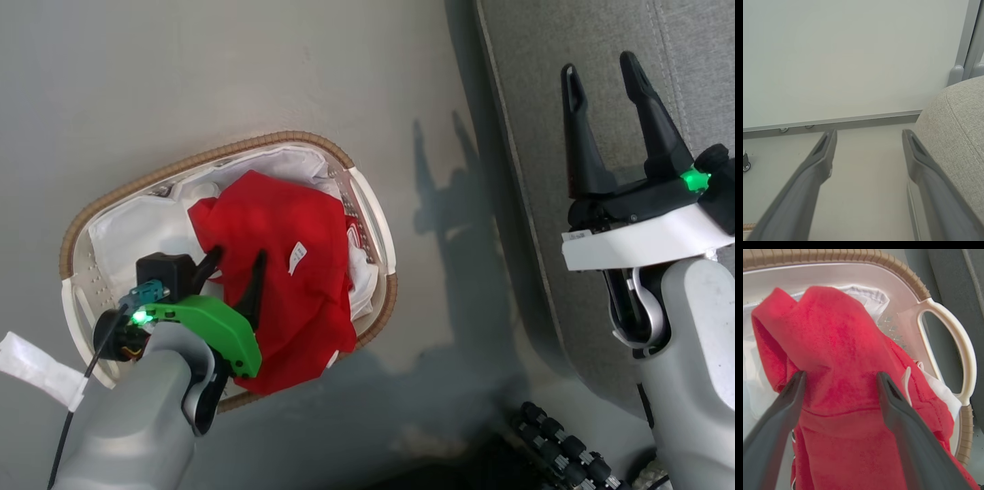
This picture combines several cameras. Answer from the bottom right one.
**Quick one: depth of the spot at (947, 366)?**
roughly 43.8 cm

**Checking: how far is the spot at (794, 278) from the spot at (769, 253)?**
roughly 3.0 cm

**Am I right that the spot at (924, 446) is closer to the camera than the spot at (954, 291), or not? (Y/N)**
Y

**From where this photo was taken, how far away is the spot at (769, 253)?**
roughly 10.8 cm

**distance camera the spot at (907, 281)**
roughly 18.2 cm

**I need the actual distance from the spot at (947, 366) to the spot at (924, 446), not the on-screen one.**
roughly 40.6 cm

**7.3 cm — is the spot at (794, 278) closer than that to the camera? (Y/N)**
N

